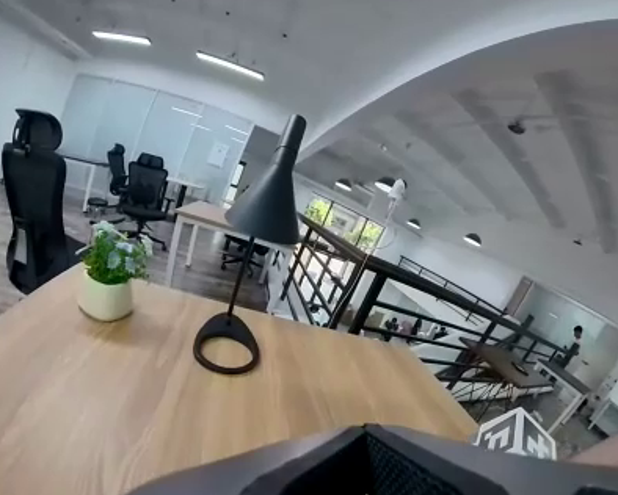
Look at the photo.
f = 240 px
Say whether the point at column 199, row 376 is located less than 800 millimetres from the camera that shot this. Write 1 for yes and 0 for no.
1
Looking at this photo, what's the depth of the point at column 209, row 168? A rough figure will do. Spell it out.
Five thousand twenty-seven millimetres.
Depth to the point at column 254, row 340, please. A rough figure will do. Spell it out.
Five hundred fifty-two millimetres.
In terms of depth, which comes first from the camera: the point at column 184, row 419 or the point at column 405, row 246?
The point at column 184, row 419.
Does the point at column 231, row 370 or the point at column 269, row 357 sit farther from the camera?
The point at column 269, row 357.
Give me the direct distance from the point at column 254, row 340 to the point at column 231, row 370. A rough figure will do. Spell it out.
One hundred twenty-three millimetres.
